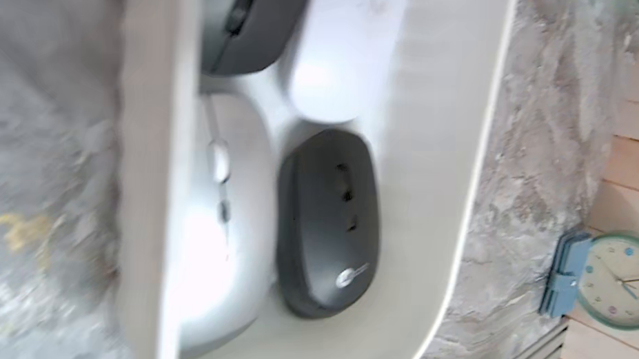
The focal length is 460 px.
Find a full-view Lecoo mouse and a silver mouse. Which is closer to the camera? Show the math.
Full-view Lecoo mouse: pixel (327, 174), depth ≈ 22.2 cm
Silver mouse: pixel (235, 194), depth ≈ 18.1 cm
Comparison: 18.1 < 22.2
Closer: silver mouse
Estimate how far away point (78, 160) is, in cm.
16.1
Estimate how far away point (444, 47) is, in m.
0.233
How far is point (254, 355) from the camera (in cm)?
22.9
